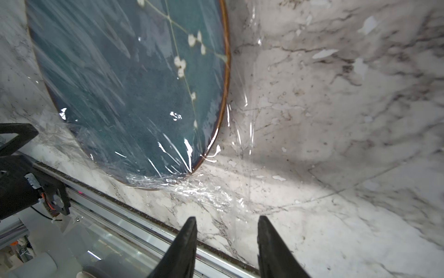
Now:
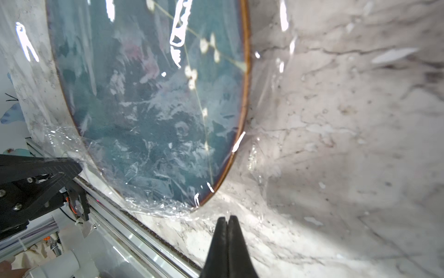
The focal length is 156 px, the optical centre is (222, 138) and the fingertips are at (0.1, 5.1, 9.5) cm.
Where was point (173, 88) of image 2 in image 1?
[164, 75]
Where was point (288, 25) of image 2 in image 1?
[257, 28]
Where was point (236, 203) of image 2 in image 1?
[221, 173]
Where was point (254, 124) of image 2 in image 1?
[234, 106]
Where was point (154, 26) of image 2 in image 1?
[145, 20]
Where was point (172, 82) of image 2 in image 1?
[162, 70]
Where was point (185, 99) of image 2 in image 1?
[175, 86]
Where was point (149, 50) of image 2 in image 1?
[142, 41]
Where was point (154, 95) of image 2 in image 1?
[146, 81]
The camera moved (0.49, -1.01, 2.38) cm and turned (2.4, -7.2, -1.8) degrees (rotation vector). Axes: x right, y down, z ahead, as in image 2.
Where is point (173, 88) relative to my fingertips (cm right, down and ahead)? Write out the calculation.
Match in image 1: (164, 75)
Lens distortion: small
Without the rotation = (164, 75) rotated by (-2.4, 7.2, 1.8) degrees = (188, 83)
Shift in x = 188 − 173 = 15 px
Pixels from centre = 188 − 222 = -34 px
Depth = (focal length × move right − pixels from centre × move ahead) ÷ shift = (156 × 0.49 − (-34) × 2.38) ÷ 15 = (76.44 − (-80.92)) ÷ 15 = 157.36 ÷ 15 = 10.5 cm
Right of the camera ≈ -3.3 cm
Down from the camera ≈ -3.1 cm
From the fingertips = (right, down, depth) − fingertips = (-3.3, -3.1, 10.5) − (0.1, 5.1, 9.5) = (-3.4, -8.2, 1.0) cm
Between the fingers? no
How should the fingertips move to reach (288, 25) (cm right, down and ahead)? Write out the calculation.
Match in image 1: (257, 28)
Lens distortion: small, but non-square pixels can throw off triangulation
Estimated depth ≈ 7.8 cm
Right of the camera ≈ 3.3 cm
Down from the camera ≈ -5.2 cm
From the fingertips = (right, down, depth) − fingertips = (3.3, -5.2, 7.8) − (0.1, 5.1, 9.5) = (3.2, -10.3, -1.7) cm
Between the fingers? no
